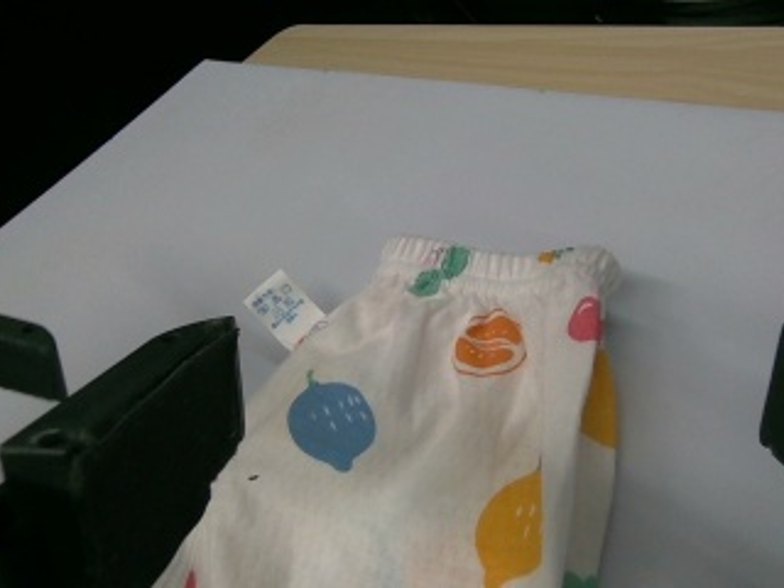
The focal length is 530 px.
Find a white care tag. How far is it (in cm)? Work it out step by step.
Location: (290, 314)
Opposite edges: (267, 328), (303, 295)
Size in pixels = sqrt((303 - 267)**2 + (328 - 295)**2) = 49 px
True size ~ 2.0 cm
Depth = focal length * true size / size in pixels = 530 * 2.0 / 49 = 21.6 cm
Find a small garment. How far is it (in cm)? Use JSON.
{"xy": [417, 474], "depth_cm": 17.4}
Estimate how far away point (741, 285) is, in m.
0.18
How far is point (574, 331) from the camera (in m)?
0.16
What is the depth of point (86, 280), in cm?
34.9
